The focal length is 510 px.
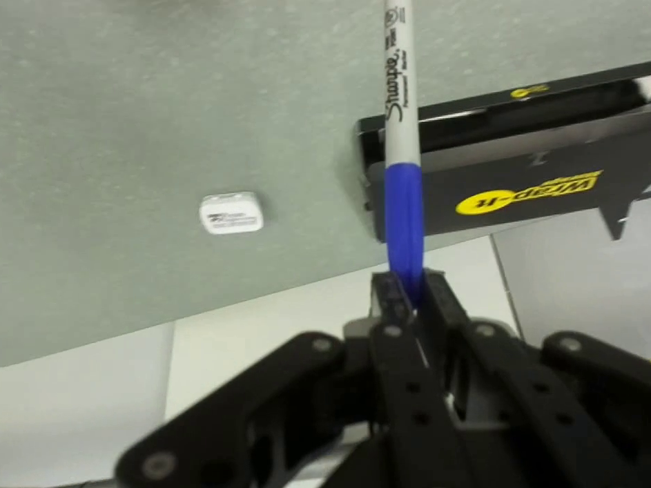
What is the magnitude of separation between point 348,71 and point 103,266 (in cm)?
37.4

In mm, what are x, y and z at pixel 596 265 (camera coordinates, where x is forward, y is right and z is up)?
(847, 446, -35)

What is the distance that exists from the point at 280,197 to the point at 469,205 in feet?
0.589

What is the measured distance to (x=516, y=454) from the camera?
89 mm

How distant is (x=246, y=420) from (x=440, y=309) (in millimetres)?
68

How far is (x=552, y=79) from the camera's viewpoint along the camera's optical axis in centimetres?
40.5

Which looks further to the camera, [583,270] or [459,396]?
[583,270]

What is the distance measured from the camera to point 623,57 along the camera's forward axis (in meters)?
0.391

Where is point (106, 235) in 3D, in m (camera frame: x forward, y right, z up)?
(0.534, -0.233, 0.009)

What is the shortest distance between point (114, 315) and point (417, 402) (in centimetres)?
66.4

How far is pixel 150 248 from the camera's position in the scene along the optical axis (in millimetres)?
558

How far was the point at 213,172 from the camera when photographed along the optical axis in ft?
1.528

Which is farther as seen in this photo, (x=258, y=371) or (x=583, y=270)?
(x=583, y=270)

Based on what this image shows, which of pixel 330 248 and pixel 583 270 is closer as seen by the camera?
pixel 330 248

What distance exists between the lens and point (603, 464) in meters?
0.075

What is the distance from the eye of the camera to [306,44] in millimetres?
364

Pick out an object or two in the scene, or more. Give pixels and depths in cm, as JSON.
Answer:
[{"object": "marker", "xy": [402, 134], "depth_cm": 17.7}]

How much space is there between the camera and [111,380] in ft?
3.731
